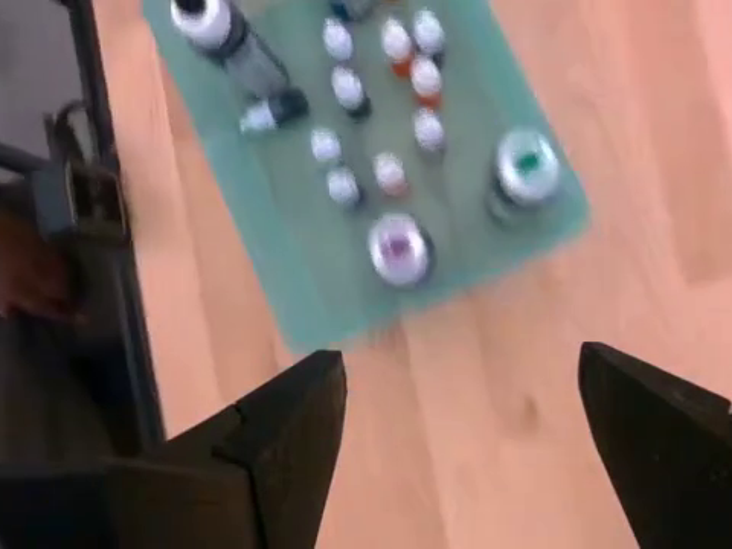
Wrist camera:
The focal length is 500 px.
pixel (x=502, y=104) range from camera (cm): 32.7
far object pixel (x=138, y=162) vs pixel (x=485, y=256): pixel (x=138, y=162)
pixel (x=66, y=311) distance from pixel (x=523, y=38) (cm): 38.6
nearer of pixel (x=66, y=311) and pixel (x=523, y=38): pixel (x=523, y=38)
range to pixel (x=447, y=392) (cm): 33.0
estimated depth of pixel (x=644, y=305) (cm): 30.6
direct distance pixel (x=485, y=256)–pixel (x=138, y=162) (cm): 26.1
